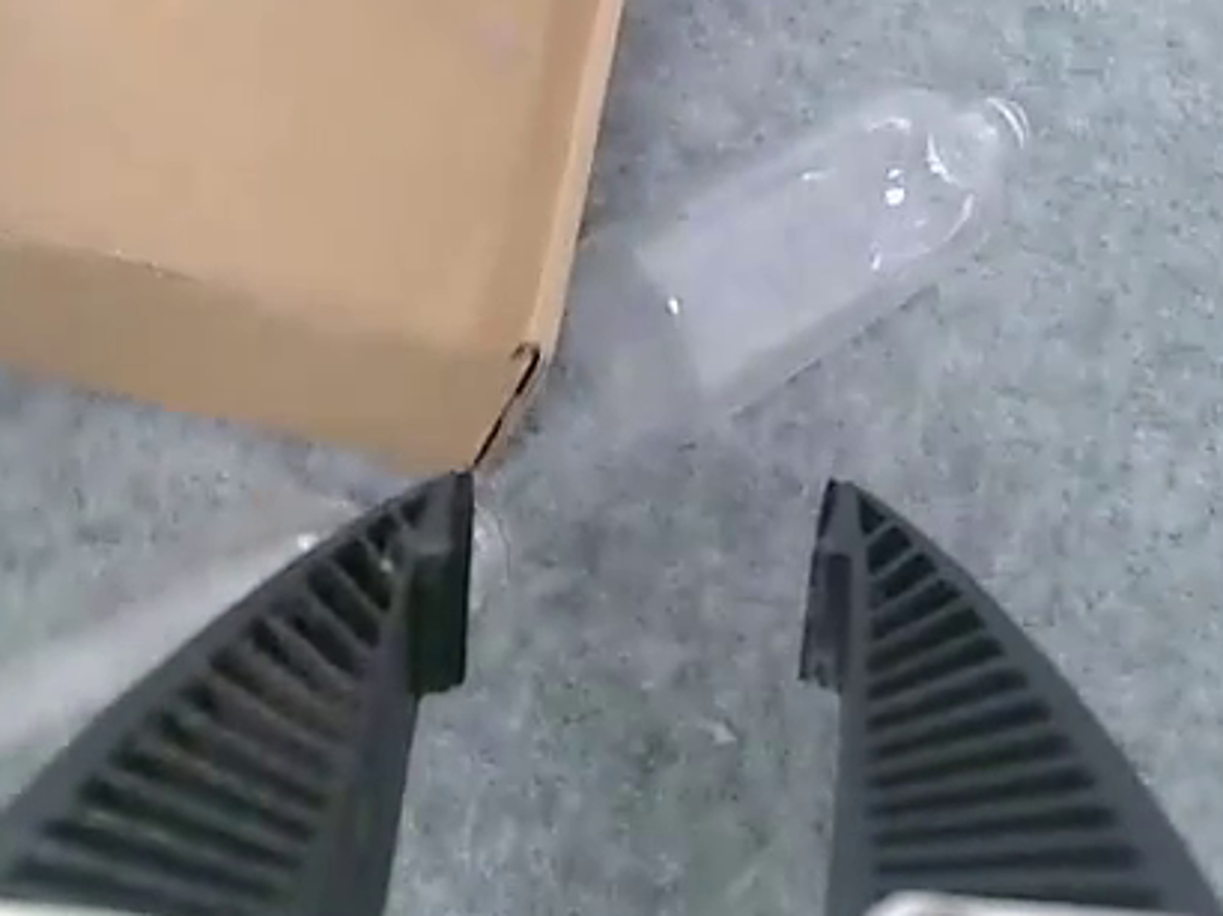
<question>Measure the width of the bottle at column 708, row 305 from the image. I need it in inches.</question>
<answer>1.7 in</answer>
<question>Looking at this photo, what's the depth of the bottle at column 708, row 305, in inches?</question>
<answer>10.9 in</answer>
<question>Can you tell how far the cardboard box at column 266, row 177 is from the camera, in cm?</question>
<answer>27.0 cm</answer>
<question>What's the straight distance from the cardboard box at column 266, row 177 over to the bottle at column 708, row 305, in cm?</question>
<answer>9.3 cm</answer>
